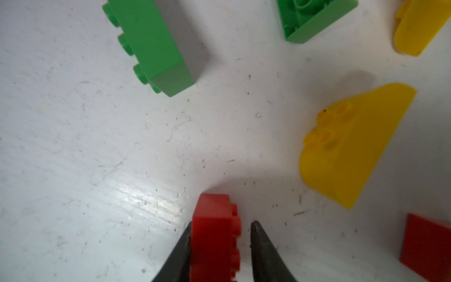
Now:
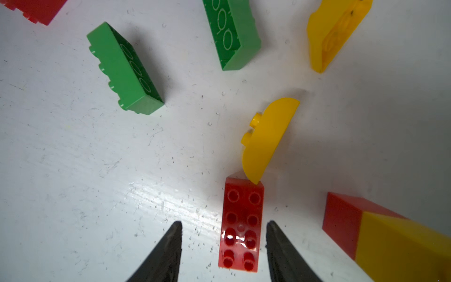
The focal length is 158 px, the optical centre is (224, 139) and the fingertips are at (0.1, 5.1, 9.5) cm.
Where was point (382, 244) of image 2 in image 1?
out of view
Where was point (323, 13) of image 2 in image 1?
out of view
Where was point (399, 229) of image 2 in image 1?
out of view
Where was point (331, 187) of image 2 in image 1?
[411, 208]
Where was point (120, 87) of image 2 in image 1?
[140, 44]
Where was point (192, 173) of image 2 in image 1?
[231, 184]
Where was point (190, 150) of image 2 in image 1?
[229, 151]
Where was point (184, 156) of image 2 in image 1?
[220, 158]
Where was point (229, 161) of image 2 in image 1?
[282, 168]
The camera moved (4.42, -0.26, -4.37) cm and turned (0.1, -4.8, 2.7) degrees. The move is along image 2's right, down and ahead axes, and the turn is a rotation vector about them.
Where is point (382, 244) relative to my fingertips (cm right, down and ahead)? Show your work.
In image 1: out of view, so can't triangulate
Depth by eye ≈ 8.9 cm
Right of the camera ≈ 8.9 cm
Down from the camera ≈ 5.5 cm
From the fingertips = (right, down, depth) - fingertips = (8.9, 5.5, 8.9) - (0.1, 5.1, 9.5) = (8.8, 0.4, -0.6) cm
Between the fingers? no
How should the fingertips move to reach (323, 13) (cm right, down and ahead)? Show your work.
In image 1: out of view, so can't triangulate
Depth by eye ≈ 11.2 cm
Right of the camera ≈ 7.0 cm
Down from the camera ≈ -8.4 cm
From the fingertips = (right, down, depth) - fingertips = (7.0, -8.4, 11.2) - (0.1, 5.1, 9.5) = (6.9, -13.5, 1.7) cm
Between the fingers? no
